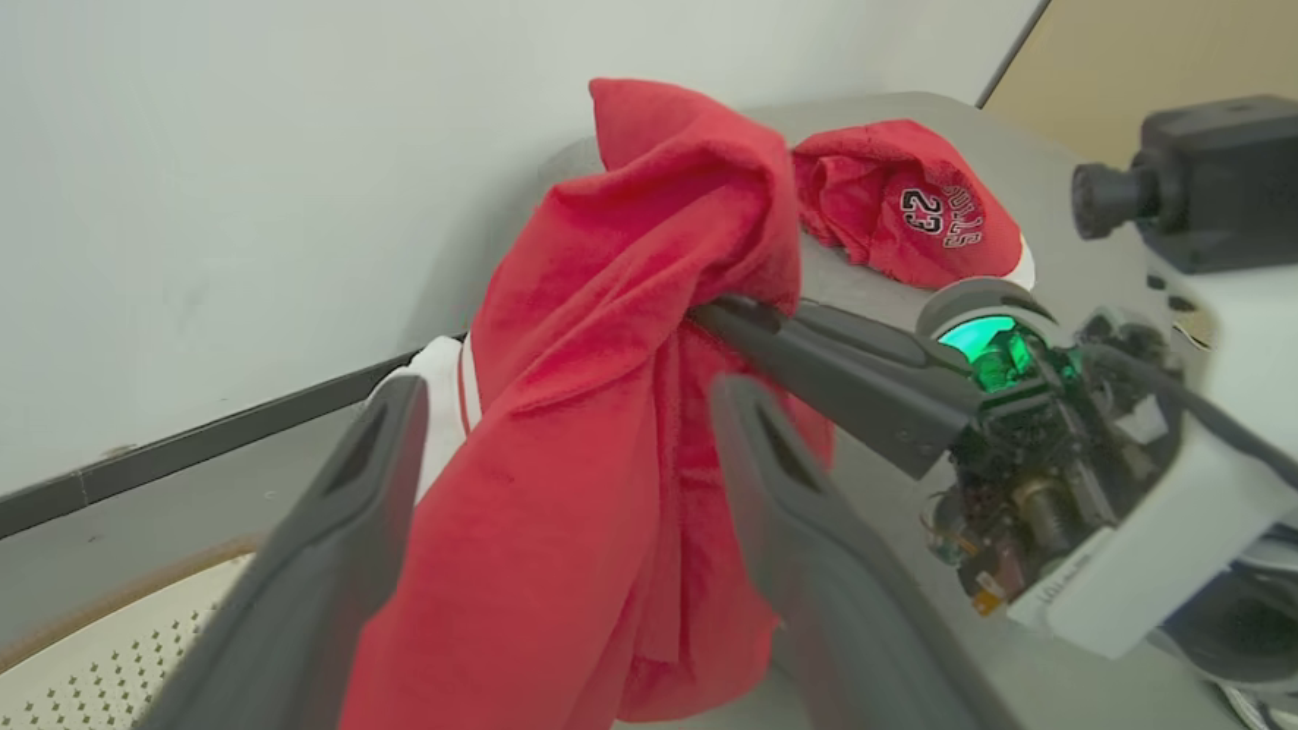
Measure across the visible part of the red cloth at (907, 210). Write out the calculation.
True size ~ 12.8 cm
Endpoints: (892, 120), (921, 286)
Size in pixels = sqrt((921 - 892)**2 + (286 - 120)**2) = 169 px
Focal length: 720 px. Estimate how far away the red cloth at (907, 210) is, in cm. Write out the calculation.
Distance = focal length * true size / size in pixels = 720 * 12.8 / 169 = 54.5 cm
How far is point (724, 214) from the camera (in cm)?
17.9
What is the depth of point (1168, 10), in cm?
156.3
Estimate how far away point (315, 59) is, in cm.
48.6
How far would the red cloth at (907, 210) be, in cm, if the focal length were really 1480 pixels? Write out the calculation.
Distance = focal length * true size / size in pixels = 1480 * 12.8 / 169 = 112.1 cm
